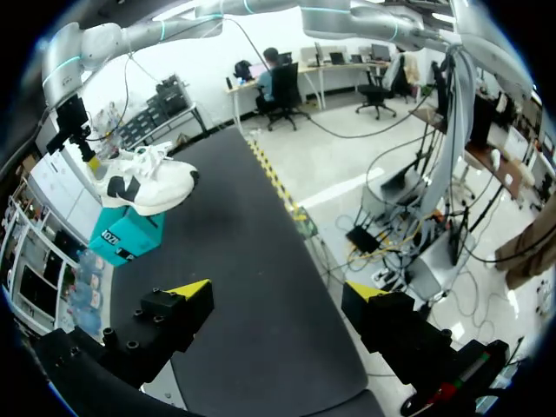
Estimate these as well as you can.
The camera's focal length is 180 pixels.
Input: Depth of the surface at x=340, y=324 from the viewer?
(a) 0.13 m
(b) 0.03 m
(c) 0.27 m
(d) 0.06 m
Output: (c) 0.27 m
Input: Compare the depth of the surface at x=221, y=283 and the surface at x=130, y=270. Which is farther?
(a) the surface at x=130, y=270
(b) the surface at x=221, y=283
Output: (a) the surface at x=130, y=270
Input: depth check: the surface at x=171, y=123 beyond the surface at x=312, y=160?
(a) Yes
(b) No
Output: (a) Yes
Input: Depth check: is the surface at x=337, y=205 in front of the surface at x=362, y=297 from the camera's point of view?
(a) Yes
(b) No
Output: (b) No
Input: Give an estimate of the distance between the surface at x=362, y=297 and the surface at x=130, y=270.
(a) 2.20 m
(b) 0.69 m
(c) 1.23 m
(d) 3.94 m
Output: (b) 0.69 m
